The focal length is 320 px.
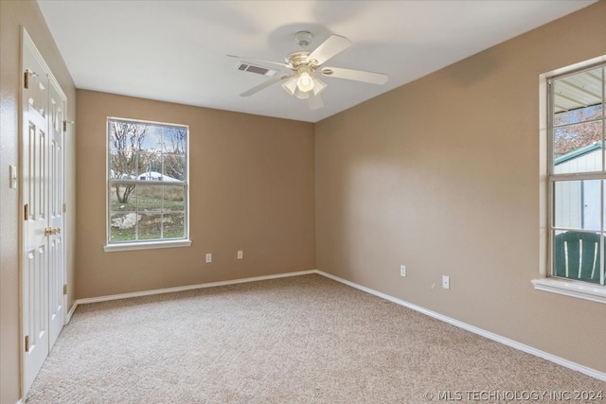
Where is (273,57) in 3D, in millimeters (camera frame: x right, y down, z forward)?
(-267, -1297, 2908)

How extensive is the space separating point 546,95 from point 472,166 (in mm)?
744

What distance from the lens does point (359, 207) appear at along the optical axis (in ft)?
14.1

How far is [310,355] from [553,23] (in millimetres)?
3009

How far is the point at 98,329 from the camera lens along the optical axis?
295 cm

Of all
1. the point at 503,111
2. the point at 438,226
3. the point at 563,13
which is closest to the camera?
the point at 563,13

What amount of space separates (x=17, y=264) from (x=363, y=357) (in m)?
2.28

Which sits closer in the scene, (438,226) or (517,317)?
(517,317)

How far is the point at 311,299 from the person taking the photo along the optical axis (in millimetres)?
3840

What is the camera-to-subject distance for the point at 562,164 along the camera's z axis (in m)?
2.43

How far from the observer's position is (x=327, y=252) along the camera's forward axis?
4980 mm

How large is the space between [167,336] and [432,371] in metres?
2.15

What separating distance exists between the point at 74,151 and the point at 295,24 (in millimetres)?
2818

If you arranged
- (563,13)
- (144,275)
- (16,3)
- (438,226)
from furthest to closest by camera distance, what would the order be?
(144,275) → (438,226) → (563,13) → (16,3)

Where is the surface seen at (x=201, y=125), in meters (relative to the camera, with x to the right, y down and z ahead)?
(-1.37, -1.03, 4.36)

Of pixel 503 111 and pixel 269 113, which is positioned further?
pixel 269 113

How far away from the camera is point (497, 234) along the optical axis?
107 inches

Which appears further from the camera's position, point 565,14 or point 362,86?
point 362,86

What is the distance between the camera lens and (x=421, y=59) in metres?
2.96

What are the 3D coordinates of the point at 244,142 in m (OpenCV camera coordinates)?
(-0.84, -0.86, 4.67)

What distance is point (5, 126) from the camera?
1.62 m

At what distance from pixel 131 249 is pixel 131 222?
34 cm

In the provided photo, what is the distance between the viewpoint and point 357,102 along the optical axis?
4.22 meters
